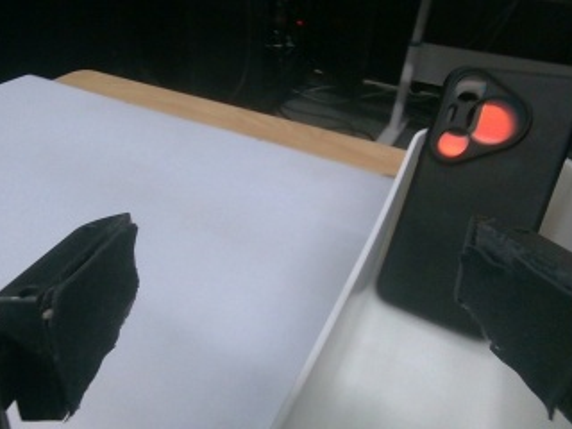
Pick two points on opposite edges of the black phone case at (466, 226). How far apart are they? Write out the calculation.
True span ≈ 16.0 cm
Edges: (433, 320), (521, 74)
Span in pixels = sqrt((521 - 433)^2 + (320 - 74)^2) = 261 px
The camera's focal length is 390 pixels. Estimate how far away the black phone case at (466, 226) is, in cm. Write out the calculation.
Distance = focal length * true span / span in pixels = 390 * 16.0 / 261 = 23.9 cm
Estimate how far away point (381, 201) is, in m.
0.357
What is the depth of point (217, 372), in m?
0.230
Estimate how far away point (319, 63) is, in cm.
199.0
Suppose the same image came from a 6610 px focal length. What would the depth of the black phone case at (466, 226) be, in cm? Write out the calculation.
Distance = focal length * true span / span in pixels = 6610 * 16.0 / 261 = 405.2 cm
